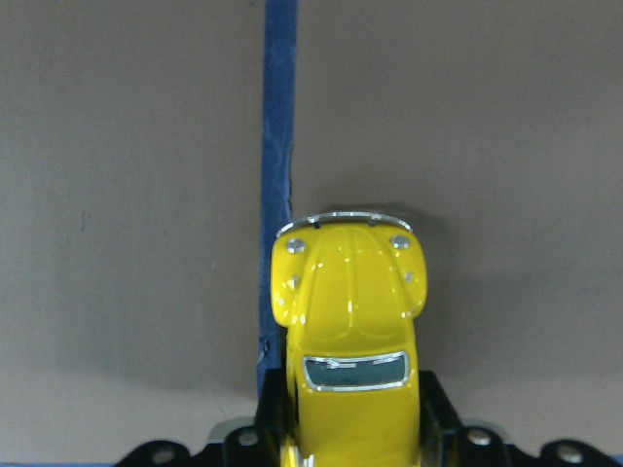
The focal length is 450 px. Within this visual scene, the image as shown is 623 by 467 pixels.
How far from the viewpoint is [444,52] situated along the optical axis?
0.145 meters

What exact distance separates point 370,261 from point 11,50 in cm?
12.6

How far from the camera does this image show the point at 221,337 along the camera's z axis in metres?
0.158

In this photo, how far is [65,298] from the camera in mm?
151

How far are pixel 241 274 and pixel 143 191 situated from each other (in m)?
0.042

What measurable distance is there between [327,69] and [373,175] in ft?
0.122

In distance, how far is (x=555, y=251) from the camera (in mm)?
161

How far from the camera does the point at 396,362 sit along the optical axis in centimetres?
12.6

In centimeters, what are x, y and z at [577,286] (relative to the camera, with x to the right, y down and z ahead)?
(9.6, 2.0, 16.4)

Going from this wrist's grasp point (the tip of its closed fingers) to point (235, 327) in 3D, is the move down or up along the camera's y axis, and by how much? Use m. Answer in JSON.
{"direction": "up", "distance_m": 0.025}

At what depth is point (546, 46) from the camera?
0.485 ft

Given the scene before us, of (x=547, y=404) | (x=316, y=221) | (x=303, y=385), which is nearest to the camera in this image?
(x=303, y=385)

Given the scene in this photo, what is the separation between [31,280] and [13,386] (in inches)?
1.55

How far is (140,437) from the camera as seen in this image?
6.38 inches

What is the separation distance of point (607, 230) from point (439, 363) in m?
0.077

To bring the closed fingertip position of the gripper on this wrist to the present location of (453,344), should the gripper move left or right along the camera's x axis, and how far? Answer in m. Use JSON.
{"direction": "right", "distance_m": 0.038}

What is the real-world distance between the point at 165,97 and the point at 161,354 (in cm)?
8.7

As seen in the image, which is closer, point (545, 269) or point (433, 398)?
point (433, 398)

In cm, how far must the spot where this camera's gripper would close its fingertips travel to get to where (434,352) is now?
3.5

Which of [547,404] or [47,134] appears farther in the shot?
[547,404]

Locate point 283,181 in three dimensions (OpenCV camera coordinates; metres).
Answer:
(-0.011, -0.017, 0.149)

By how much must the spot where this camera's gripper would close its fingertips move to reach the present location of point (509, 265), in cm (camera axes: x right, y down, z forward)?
(5.7, -4.7, 0.0)

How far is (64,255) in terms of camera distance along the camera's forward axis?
0.487 feet

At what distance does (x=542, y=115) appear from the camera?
152 mm

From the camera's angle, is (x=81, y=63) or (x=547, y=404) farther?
(x=547, y=404)

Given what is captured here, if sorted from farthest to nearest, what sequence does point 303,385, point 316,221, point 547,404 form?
1. point 547,404
2. point 316,221
3. point 303,385

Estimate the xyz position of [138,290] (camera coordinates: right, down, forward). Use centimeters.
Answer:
(-6.0, 2.0, 15.2)
